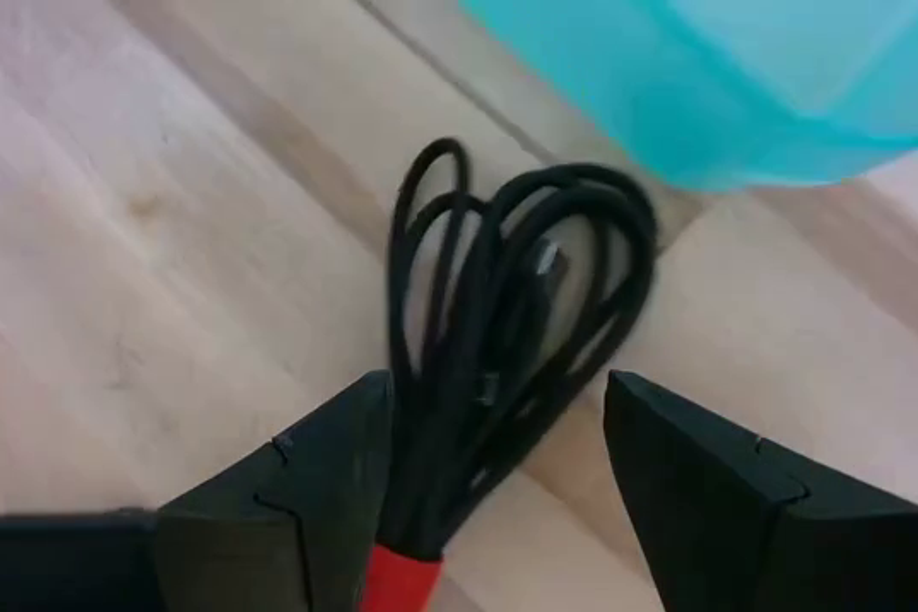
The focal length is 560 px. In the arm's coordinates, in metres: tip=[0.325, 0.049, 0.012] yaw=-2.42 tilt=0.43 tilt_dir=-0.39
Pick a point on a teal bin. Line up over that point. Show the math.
Teal bin: at (744, 91)
Spot straight below the gripper: (512, 391)
Gap right in the image: about 0.052 m
Gap up in the image: about 0.068 m
Image right, in the arm's axes = (cos(yaw), sin(yaw)) = (cos(-2.42), sin(-2.42)) = (-0.751, -0.661)
Image up, in the arm's axes = (-sin(yaw), cos(yaw)) = (0.661, -0.751)
Move = gap right * image right + gap up * image up = 0.052 * (-0.751, -0.661) + 0.068 * (0.661, -0.751) = (0.006, -0.085) m
Goal = tip + move = (0.325, 0.049) + (0.006, -0.085) = (0.331, -0.036) m
Distance to move = sqrt(0.006^2 + (-0.085)^2) = 0.085 m
Already lined up (within 0.02 m)? 0.085 >= 0.02, so no
